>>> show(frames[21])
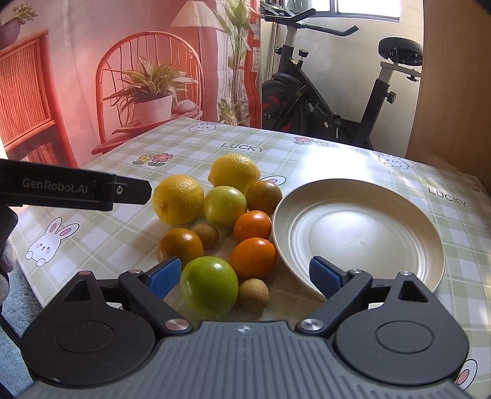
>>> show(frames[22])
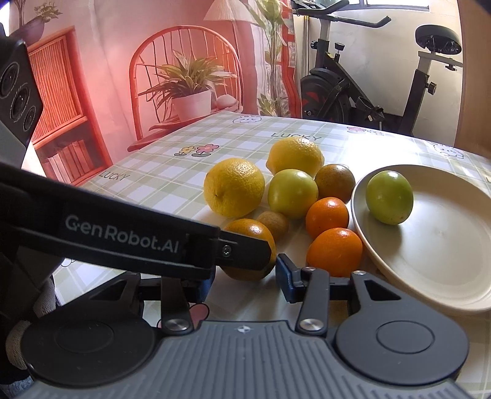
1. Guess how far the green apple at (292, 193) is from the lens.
18.7 centimeters
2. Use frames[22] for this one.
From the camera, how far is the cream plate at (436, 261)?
13.2 centimeters
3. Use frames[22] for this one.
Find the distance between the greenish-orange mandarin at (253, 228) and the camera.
13.3 centimeters
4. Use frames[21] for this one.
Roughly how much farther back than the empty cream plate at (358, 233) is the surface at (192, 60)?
46.0 centimeters
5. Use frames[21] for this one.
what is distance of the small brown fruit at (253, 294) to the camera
16.0 centimeters
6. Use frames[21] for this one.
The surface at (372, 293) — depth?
7.3 centimeters
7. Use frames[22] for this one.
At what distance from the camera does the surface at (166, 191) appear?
28.5 centimeters
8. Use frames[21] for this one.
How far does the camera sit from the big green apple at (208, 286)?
15.1 centimeters
